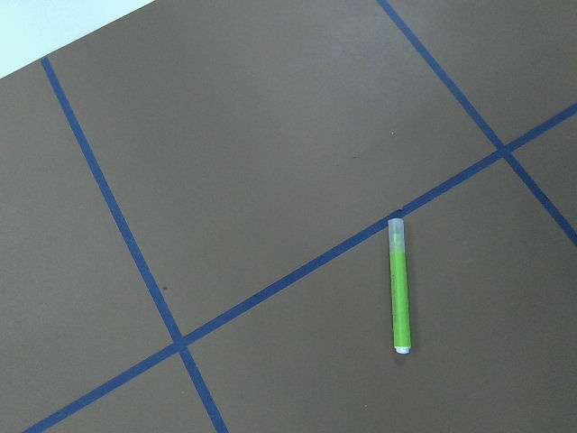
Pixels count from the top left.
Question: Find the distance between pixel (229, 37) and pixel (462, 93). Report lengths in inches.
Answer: ~11.4 inches

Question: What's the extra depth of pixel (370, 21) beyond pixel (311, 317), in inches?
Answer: ~3.6 inches

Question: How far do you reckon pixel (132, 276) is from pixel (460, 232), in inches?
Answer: ~13.8 inches

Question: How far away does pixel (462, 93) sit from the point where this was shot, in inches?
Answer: ~19.1 inches

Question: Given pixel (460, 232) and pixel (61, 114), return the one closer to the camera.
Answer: pixel (460, 232)

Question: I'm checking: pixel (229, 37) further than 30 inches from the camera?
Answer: no

